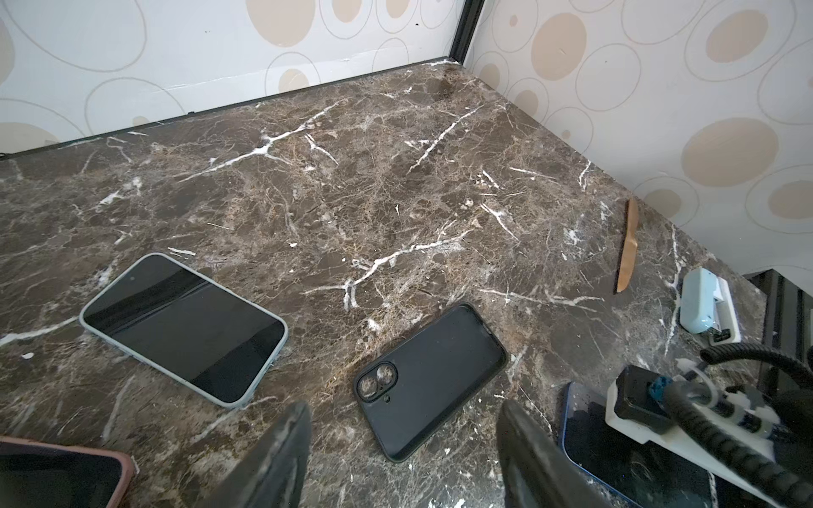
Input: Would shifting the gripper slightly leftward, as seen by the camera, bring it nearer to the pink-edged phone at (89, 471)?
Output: yes
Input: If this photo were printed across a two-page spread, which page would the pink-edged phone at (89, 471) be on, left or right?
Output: left
